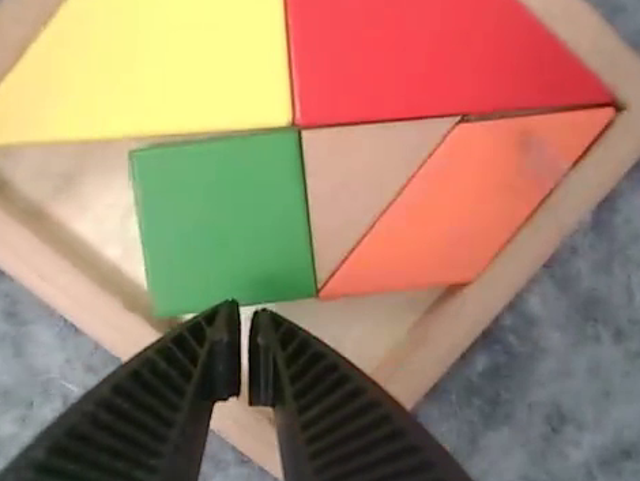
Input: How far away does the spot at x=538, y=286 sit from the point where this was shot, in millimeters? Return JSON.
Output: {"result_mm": 152}
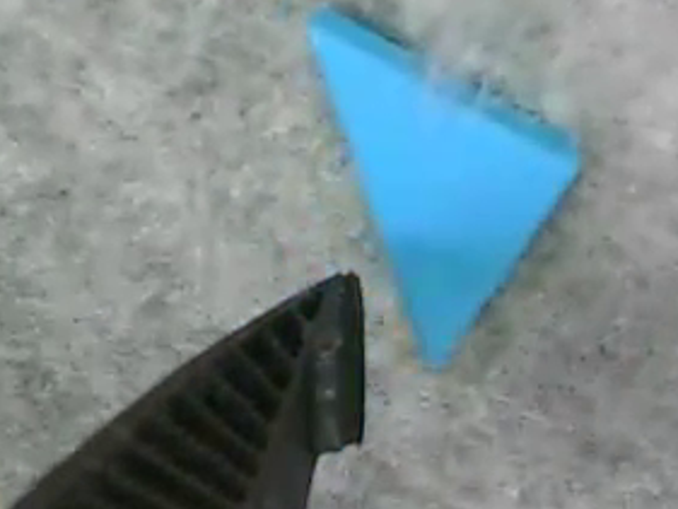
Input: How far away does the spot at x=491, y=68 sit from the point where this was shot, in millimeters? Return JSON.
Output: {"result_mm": 126}
